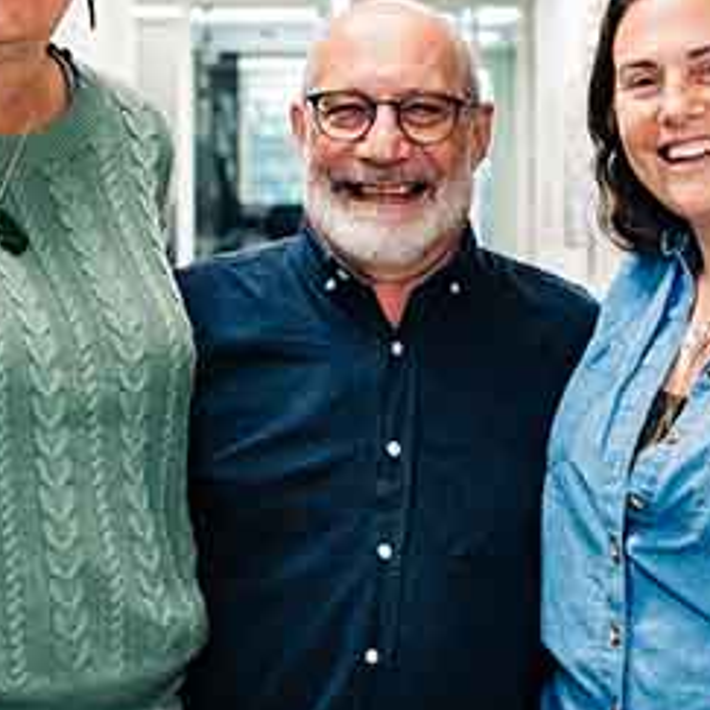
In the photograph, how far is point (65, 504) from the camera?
58.1 inches

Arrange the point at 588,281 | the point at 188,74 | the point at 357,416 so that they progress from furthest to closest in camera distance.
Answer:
the point at 188,74 → the point at 588,281 → the point at 357,416

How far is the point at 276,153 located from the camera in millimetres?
14203

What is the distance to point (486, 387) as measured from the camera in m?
1.76

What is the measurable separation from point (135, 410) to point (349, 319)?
286 mm

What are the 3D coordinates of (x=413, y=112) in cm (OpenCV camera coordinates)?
(5, -22, 176)

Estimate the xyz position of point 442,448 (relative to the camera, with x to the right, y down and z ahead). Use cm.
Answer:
(8, 8, 172)

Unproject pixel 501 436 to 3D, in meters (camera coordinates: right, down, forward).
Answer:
(0.13, 0.07, 1.75)

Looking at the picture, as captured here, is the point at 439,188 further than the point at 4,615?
Yes

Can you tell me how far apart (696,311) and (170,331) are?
46 centimetres

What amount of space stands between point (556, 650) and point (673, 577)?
154 millimetres

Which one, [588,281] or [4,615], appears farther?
[588,281]

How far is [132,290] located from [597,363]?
428mm

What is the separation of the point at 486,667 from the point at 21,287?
1.76 ft

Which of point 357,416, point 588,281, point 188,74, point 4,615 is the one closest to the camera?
point 4,615

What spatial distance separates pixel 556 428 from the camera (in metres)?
1.73

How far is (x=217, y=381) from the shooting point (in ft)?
5.69

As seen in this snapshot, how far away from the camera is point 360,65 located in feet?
5.76

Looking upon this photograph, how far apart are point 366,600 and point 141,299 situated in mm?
333

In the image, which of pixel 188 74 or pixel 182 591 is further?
pixel 188 74

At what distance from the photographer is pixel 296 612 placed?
5.53ft

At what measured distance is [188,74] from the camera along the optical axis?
12389 millimetres

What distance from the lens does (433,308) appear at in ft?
5.81
